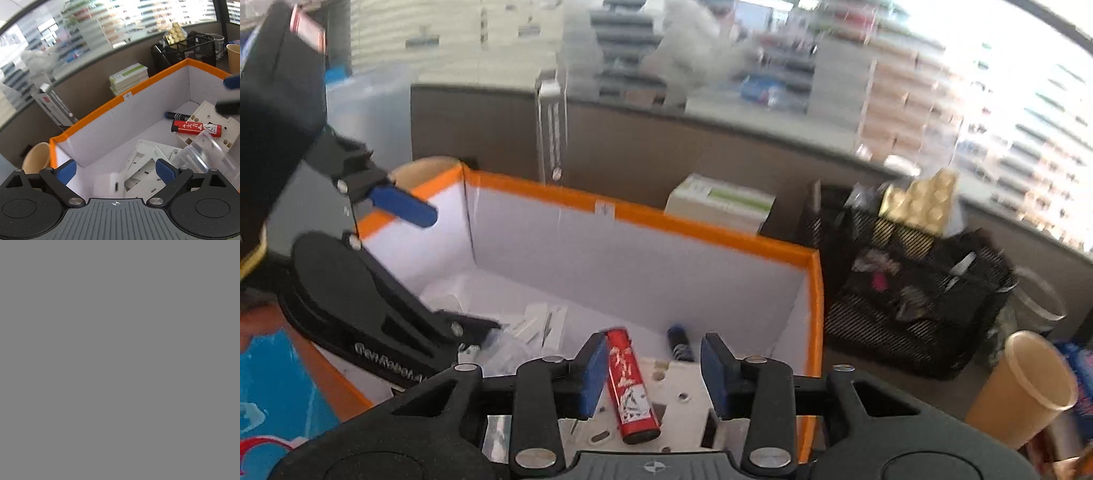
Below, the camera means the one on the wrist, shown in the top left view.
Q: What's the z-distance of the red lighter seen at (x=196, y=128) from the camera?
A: Approx. 17.6 centimetres
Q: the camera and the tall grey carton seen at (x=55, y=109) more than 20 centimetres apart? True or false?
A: True
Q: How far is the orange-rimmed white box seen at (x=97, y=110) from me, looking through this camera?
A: Approx. 20.3 centimetres
